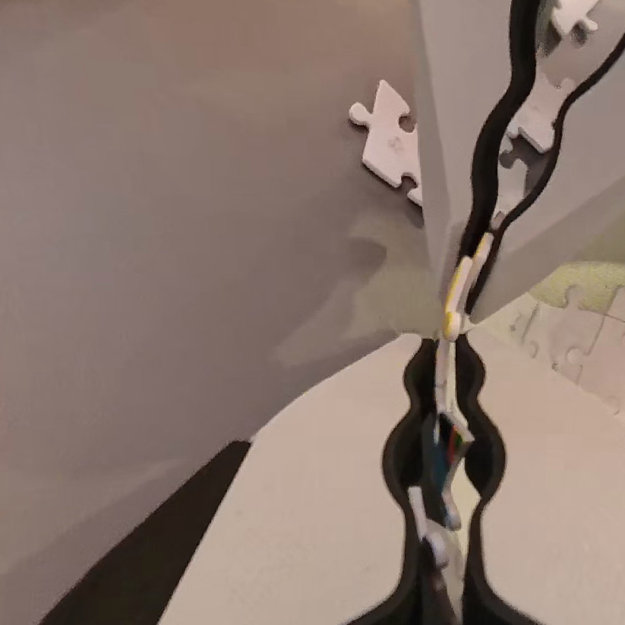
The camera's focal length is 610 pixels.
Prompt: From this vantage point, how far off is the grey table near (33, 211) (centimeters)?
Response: 15.5 centimeters.

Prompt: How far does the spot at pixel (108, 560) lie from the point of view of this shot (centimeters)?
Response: 7.9 centimeters.

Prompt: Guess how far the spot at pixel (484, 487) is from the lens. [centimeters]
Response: 9.6 centimeters.

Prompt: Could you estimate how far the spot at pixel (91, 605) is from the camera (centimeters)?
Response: 7.3 centimeters.

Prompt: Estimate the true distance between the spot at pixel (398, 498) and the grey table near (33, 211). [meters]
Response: 0.111 meters.

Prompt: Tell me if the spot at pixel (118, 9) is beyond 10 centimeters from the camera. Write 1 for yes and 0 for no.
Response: 1

